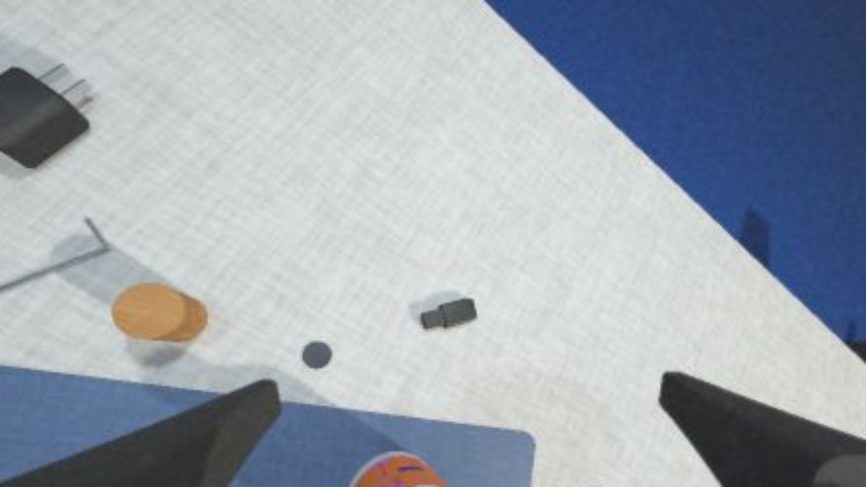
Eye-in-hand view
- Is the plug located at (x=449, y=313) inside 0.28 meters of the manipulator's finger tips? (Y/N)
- Y
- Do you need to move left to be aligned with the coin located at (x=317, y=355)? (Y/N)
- Y
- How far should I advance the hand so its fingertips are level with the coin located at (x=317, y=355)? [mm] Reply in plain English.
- Looking down the gripper's axis, the fingertips are behind the coin located at (x=317, y=355) by 168 millimeters.
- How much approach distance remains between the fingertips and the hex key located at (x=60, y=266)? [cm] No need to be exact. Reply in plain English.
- Along the tool axis, the hex key located at (x=60, y=266) sits beyond the tool tip by 14 centimeters.
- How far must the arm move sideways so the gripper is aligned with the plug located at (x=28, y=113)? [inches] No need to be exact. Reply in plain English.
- Taken left-right from the claw, the plug located at (x=28, y=113) is located 10 inches to the left.
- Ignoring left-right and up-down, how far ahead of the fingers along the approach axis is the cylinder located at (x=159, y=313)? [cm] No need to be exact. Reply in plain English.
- The fingertips would draw level with the cylinder located at (x=159, y=313) after a forward move of 11 centimeters.
